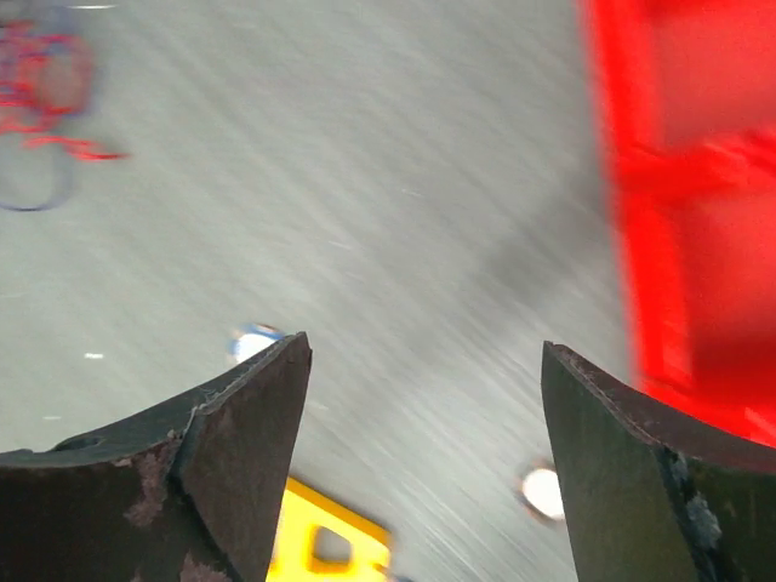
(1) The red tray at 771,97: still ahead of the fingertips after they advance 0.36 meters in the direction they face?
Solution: no
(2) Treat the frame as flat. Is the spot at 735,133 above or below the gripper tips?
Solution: above
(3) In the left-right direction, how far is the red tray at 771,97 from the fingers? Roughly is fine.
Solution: 0.19 meters right
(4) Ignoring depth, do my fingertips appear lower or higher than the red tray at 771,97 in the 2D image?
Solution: lower
